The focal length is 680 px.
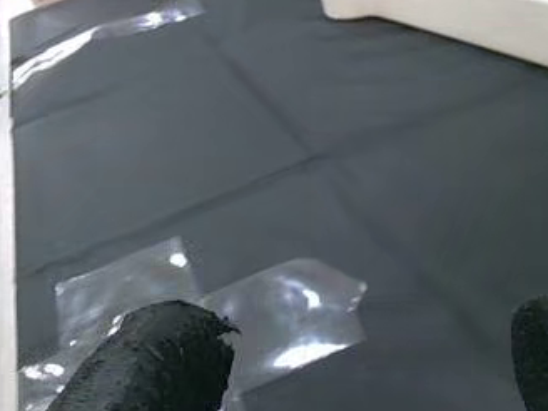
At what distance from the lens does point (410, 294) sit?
237mm

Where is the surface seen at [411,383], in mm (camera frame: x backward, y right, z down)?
(-203, 42, 55)

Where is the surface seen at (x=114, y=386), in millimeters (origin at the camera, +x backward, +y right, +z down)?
(-71, -17, 19)

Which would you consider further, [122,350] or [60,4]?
[60,4]

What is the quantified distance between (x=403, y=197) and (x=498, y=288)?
0.074m

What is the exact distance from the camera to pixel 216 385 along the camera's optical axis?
0.323 ft

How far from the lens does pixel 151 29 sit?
599 mm

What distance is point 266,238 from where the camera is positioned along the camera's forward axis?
0.962ft

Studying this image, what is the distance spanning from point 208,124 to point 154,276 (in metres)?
0.140

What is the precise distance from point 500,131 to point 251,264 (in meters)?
0.134

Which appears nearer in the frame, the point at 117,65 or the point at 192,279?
the point at 192,279

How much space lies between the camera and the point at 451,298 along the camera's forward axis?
0.230 meters

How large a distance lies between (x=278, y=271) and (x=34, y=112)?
0.306 metres

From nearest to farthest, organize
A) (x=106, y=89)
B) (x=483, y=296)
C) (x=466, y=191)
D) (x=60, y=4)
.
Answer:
1. (x=483, y=296)
2. (x=466, y=191)
3. (x=106, y=89)
4. (x=60, y=4)

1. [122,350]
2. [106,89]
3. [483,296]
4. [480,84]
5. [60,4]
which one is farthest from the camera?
[60,4]

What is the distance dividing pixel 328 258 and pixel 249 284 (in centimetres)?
3.3

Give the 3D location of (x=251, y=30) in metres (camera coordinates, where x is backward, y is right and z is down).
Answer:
(-0.523, -0.017, -0.130)

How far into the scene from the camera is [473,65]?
380 millimetres

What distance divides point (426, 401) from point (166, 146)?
249 mm

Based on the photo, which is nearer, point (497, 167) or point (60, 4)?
point (497, 167)

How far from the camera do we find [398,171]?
12.21 inches

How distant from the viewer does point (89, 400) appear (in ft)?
0.226

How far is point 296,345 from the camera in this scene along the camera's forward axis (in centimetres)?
23.1
